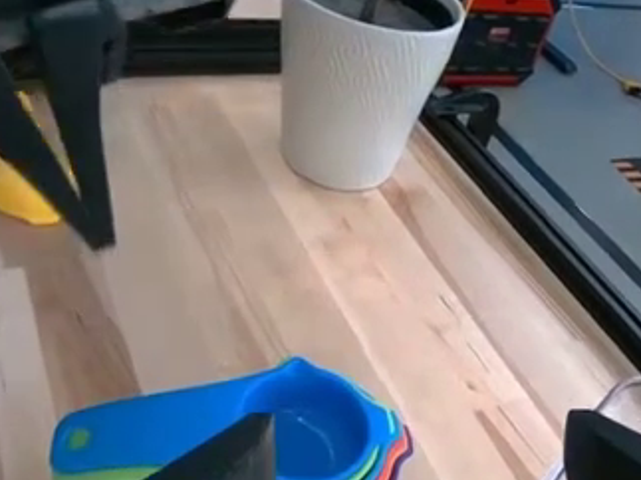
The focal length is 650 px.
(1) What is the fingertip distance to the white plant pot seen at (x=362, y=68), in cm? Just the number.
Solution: 37.2
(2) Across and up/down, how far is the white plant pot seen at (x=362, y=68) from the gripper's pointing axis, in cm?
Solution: 1.5 left, 6.6 up
